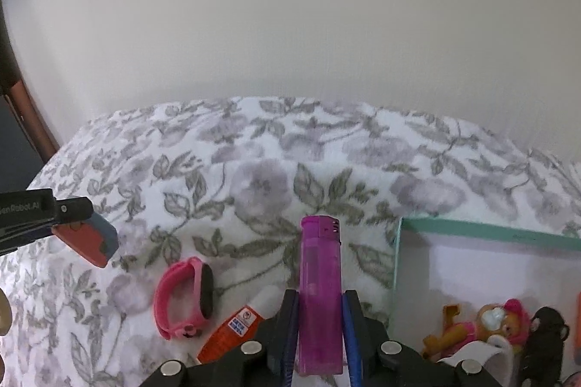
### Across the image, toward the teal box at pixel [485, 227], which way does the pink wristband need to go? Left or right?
right

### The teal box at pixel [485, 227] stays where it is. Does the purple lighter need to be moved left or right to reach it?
right

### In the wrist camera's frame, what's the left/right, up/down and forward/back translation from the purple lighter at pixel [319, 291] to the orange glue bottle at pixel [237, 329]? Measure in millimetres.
52 mm to the left, 36 mm down, 35 mm forward

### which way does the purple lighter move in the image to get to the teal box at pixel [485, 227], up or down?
up

